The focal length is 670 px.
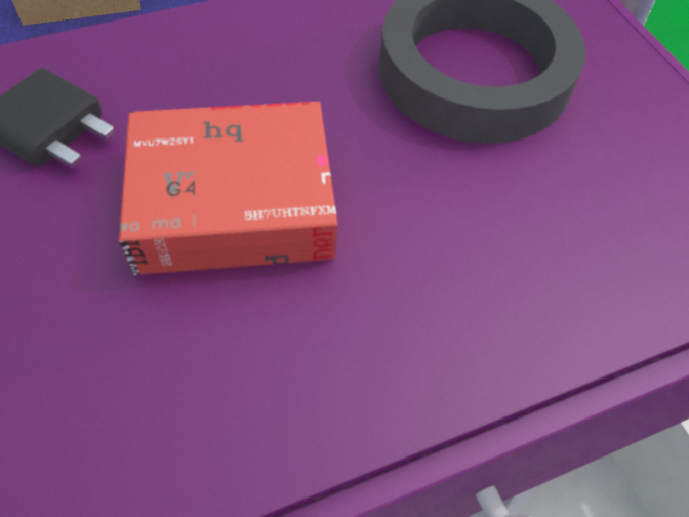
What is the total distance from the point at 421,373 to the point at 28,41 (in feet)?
0.94

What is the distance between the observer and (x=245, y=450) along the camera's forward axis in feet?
0.82

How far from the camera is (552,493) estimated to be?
0.52 m

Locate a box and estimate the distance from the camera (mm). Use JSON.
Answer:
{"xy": [227, 188], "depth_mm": 285}

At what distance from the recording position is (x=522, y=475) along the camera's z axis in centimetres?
32.7

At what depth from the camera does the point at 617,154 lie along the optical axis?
1.124ft

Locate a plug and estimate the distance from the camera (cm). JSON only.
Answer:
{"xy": [43, 118], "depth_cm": 31.8}

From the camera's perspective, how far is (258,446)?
252 millimetres

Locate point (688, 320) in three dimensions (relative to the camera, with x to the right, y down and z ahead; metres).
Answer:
(0.150, 0.027, 0.290)

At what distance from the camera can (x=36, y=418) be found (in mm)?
255

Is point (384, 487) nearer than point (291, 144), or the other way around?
point (384, 487)

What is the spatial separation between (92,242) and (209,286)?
59 millimetres

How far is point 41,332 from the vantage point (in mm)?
274

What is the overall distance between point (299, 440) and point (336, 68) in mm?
210

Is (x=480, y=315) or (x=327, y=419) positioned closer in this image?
(x=327, y=419)

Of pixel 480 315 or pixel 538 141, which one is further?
pixel 538 141

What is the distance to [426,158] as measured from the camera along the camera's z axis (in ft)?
1.10

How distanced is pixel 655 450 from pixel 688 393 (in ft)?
0.62

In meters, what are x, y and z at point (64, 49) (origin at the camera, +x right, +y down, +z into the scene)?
(-0.156, -0.116, 0.368)
